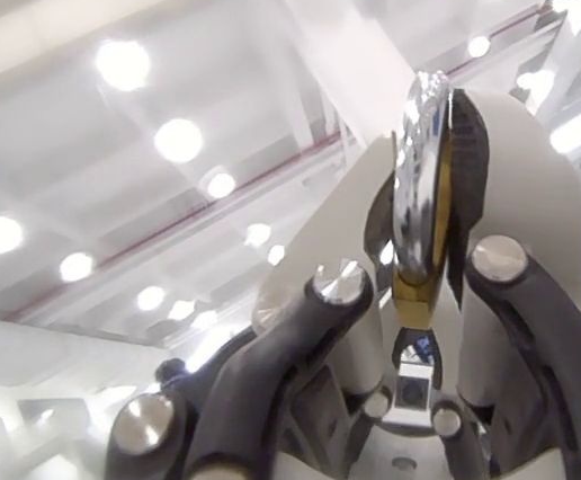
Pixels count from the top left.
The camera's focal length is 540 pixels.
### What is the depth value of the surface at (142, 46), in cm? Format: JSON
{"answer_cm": 447.9}

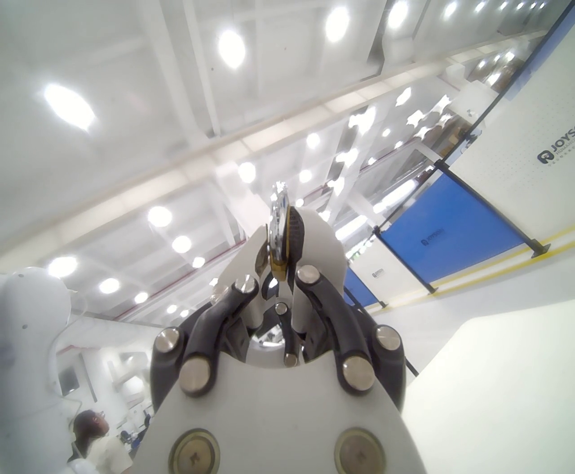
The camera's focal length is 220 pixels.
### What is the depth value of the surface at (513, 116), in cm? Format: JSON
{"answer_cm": 143.0}

